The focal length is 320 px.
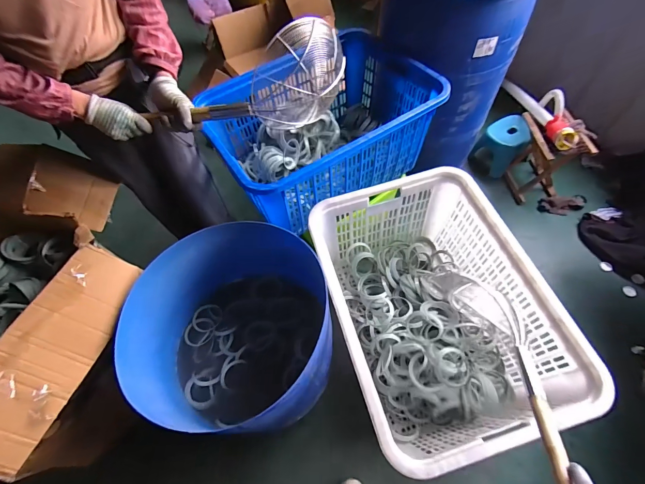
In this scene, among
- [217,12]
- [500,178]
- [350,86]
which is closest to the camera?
[350,86]

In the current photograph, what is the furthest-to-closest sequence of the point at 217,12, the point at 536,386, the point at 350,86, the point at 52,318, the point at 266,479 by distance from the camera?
the point at 217,12 → the point at 350,86 → the point at 266,479 → the point at 52,318 → the point at 536,386

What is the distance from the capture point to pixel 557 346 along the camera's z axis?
86.9 cm

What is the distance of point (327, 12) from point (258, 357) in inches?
65.69

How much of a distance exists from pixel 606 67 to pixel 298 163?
1.508 metres

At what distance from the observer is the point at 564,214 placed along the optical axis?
1.513 m

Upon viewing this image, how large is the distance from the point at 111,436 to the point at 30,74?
116.9 cm

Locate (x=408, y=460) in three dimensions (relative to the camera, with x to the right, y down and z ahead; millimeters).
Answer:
(193, 493, 734)

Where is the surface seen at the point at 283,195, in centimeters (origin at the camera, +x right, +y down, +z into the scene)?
(-12.0, -14.4, 101.2)

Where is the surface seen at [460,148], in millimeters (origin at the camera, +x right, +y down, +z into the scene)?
(653, -442, 1541)

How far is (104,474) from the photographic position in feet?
3.762

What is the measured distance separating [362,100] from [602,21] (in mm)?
1154

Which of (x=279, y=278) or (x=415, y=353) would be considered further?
(x=279, y=278)

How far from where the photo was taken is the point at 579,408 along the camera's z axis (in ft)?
2.532

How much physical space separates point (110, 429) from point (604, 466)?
1829 mm

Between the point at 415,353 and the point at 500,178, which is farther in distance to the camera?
the point at 500,178

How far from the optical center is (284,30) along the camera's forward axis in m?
0.730

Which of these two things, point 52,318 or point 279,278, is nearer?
point 52,318

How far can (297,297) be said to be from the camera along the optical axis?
121.1cm

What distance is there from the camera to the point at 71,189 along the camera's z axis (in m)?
1.014

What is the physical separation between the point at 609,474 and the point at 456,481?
64.8cm

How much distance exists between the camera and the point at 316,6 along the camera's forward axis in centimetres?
162.6

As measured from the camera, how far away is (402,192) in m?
1.154
